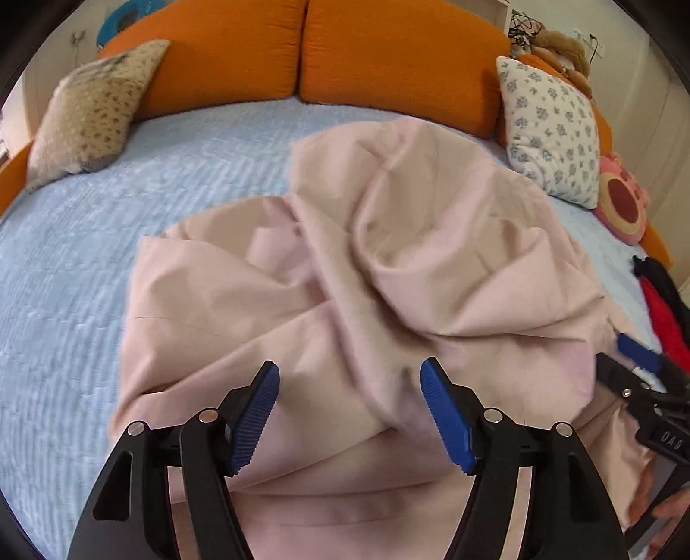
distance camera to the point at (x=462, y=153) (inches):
6.8
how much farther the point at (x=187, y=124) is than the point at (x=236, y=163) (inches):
4.1
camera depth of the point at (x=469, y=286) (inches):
4.9
